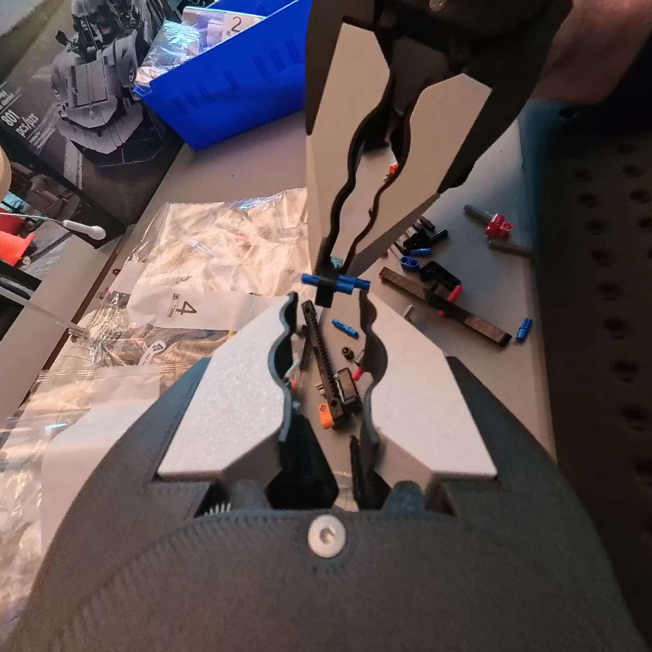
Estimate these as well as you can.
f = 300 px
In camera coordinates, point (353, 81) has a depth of 0.123 m.
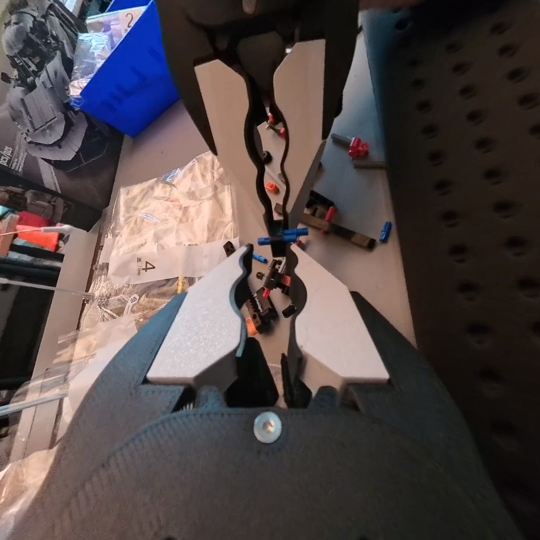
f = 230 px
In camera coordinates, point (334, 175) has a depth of 0.208 m.
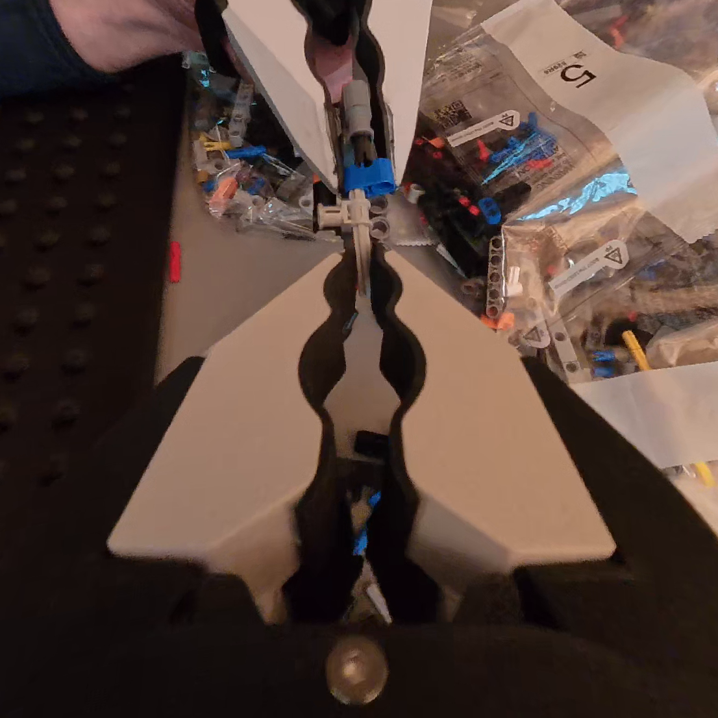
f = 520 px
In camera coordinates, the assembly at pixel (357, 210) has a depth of 0.147 m.
